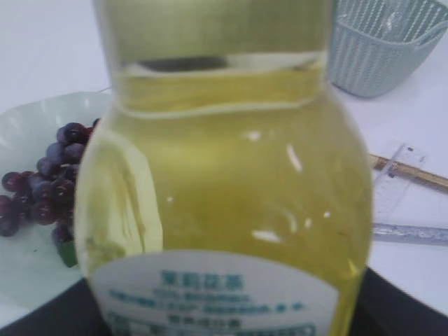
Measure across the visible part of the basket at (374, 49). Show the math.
Actual span ≈ 12.1 cm
Edge pixels: (331, 49), (432, 49)
Span in the image = 432 − 331 = 101 px
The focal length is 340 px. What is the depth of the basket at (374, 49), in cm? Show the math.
Depth = focal length × actual span / span in the image = 340 × 12.1 / 101 = 40.7 cm
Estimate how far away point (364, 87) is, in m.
0.429
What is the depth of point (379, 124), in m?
0.421
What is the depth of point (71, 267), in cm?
29.7
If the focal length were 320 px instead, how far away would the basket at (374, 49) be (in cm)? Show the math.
Depth = focal length × actual span / span in the image = 320 × 12.1 / 101 = 38.3 cm
